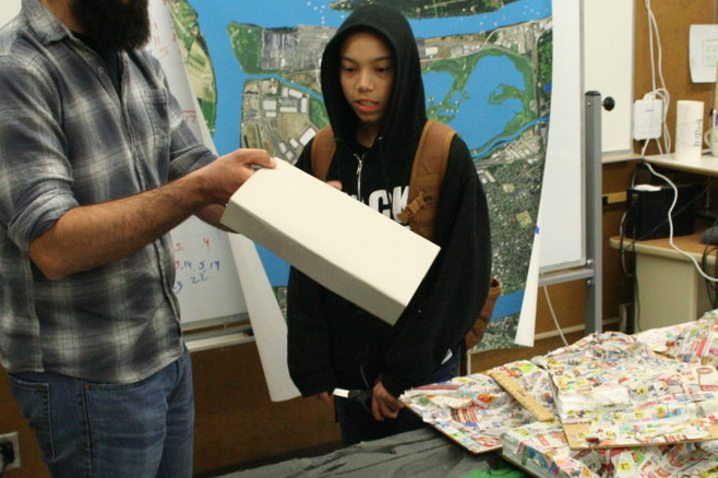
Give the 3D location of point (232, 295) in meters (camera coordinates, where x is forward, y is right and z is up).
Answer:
(2.80, -0.36, -0.16)

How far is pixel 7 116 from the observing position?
1619mm

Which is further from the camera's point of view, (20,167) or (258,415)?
(258,415)

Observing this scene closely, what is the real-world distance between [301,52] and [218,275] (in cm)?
67

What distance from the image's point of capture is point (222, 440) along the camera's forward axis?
10.3 ft

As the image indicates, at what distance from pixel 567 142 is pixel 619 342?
1475 mm

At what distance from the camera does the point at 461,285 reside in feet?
6.62

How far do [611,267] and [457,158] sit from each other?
2.08m

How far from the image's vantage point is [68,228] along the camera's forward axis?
1572 millimetres

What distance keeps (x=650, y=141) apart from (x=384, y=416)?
7.70 ft

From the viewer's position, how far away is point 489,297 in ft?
7.37

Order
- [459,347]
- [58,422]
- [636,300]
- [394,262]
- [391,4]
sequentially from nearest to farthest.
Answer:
[394,262]
[58,422]
[459,347]
[391,4]
[636,300]

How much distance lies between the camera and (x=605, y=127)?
3.74 m

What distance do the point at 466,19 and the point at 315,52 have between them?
504mm

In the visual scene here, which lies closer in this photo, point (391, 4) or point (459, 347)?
point (459, 347)

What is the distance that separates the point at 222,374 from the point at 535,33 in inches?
58.2

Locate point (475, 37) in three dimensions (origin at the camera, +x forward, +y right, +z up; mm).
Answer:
(2969, 358, 616)

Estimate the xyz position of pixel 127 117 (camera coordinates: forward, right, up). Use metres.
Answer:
(1.83, -0.43, 0.22)

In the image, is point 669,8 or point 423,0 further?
point 669,8

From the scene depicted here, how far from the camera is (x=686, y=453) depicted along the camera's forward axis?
148 cm

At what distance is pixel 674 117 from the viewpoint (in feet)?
13.1

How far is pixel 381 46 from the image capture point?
2020 millimetres

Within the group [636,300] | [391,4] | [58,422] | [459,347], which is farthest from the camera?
[636,300]
